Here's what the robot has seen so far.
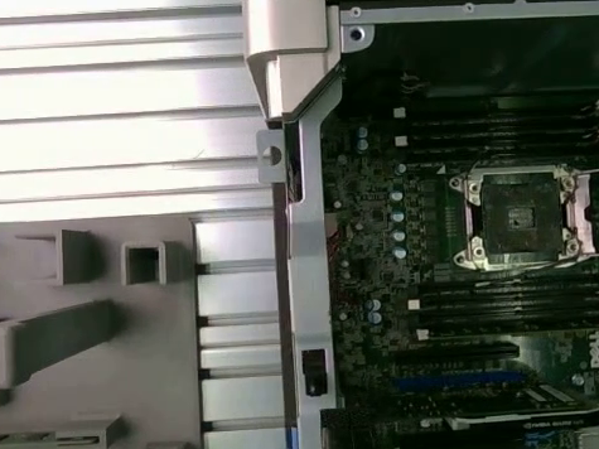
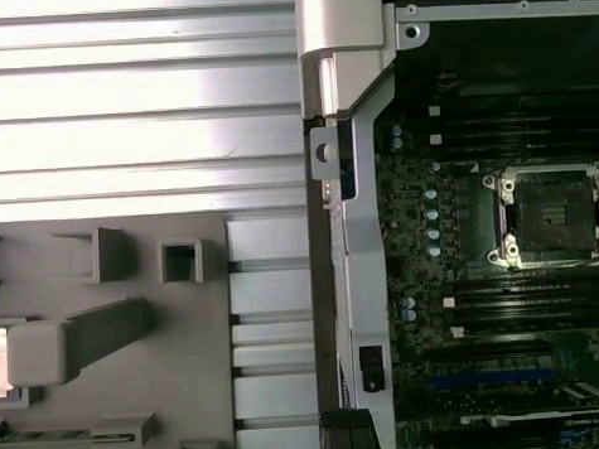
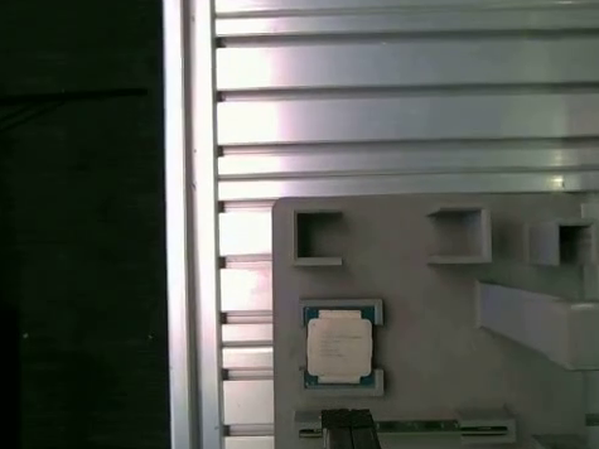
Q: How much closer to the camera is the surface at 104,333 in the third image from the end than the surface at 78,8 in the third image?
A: 0.886 metres.
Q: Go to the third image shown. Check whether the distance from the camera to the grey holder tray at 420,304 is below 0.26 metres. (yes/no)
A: No.
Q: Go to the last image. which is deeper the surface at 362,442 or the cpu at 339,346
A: The cpu at 339,346.
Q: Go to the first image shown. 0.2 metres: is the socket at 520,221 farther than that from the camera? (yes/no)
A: Yes.
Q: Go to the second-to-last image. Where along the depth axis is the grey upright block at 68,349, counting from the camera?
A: Approximately 0.241 metres.
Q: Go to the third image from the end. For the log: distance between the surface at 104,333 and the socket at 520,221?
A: Approximately 0.313 metres.
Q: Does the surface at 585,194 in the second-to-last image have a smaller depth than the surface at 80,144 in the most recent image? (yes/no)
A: Yes.
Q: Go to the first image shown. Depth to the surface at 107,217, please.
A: Approximately 0.383 metres.
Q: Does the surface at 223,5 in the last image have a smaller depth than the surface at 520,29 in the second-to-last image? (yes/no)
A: No.
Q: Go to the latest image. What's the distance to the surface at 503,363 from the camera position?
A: Approximately 0.342 metres.
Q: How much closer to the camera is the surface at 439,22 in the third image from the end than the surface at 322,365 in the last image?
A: 0.113 metres.
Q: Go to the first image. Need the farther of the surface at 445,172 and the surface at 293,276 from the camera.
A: The surface at 445,172.
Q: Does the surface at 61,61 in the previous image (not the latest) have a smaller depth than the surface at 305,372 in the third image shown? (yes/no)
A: No.
